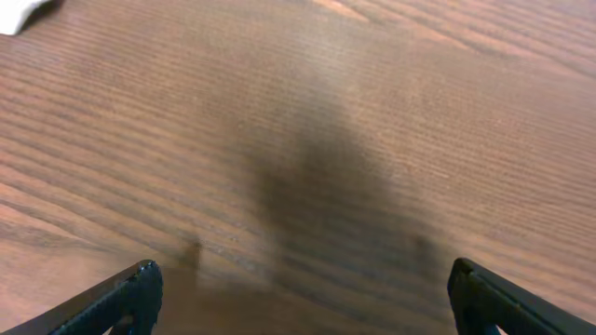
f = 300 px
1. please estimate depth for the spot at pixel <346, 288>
Approx. 5.0 in
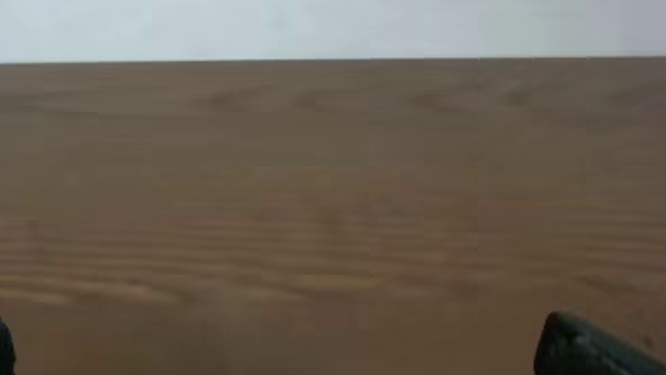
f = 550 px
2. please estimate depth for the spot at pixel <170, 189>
Approx. 15.4 in
